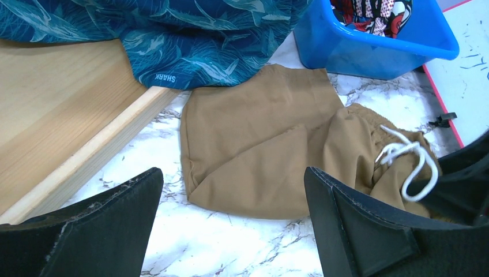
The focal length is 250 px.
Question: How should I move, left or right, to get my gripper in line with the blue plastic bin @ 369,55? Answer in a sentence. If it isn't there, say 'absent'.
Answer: I'm going with right.

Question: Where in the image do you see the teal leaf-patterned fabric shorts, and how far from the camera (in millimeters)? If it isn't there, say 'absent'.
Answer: 202,40, 351 mm

